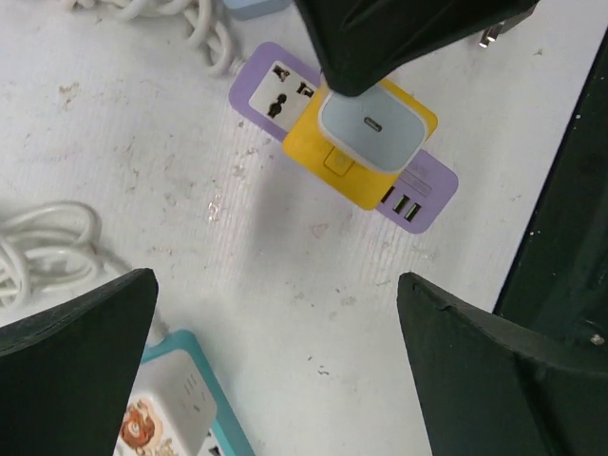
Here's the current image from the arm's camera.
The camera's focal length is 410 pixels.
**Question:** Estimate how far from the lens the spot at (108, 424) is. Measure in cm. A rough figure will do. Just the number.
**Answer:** 11

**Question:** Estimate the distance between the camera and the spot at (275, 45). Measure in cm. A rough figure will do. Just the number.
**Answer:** 26

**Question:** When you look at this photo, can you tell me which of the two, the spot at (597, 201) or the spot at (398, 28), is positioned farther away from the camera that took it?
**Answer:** spot at (597, 201)

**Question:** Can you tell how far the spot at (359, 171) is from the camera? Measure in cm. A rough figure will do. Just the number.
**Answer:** 21

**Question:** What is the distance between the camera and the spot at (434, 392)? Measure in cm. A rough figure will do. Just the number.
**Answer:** 11

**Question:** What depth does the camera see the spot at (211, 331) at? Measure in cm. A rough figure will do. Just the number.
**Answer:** 32

